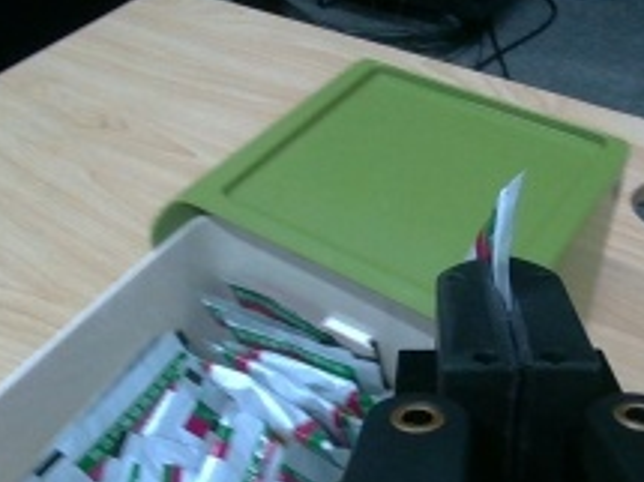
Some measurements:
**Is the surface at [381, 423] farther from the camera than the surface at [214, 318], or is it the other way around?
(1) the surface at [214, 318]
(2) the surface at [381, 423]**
(1)

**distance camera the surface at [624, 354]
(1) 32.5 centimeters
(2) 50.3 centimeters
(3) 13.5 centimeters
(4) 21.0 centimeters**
(1)

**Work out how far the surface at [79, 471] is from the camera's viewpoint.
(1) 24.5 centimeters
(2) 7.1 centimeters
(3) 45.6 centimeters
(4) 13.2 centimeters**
(1)

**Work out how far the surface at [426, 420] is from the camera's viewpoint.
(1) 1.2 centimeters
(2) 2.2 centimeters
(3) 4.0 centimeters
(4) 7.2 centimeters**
(4)

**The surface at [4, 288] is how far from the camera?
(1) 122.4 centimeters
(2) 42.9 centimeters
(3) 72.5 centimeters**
(2)

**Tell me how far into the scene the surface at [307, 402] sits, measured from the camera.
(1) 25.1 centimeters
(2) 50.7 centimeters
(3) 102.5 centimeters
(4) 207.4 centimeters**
(1)

